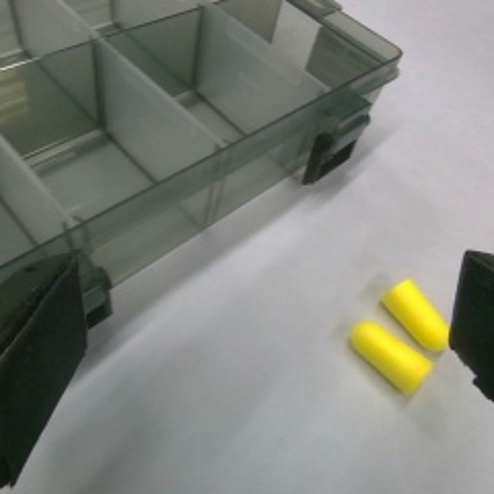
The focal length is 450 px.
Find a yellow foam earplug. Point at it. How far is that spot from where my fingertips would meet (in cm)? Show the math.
Where the fingertips would meet: pixel (260, 277), depth ≈ 11.4 cm
Yellow foam earplug: pixel (400, 363), depth ≈ 13.4 cm
Forward = object depth - fingertip depth = 13.4 - 11.4 = 2.0 cm
Right of the fingertips ≈ 4.4 cm
Down from the fingertips ≈ 2.7 cm
Total distance = sqrt(forward^2 + right^2 + down^2) = sqrt(2.0^2 + 4.4^2 + 2.7^2) = 5.5 cm
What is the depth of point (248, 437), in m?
0.126
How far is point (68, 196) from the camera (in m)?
0.160
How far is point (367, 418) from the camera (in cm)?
13.4
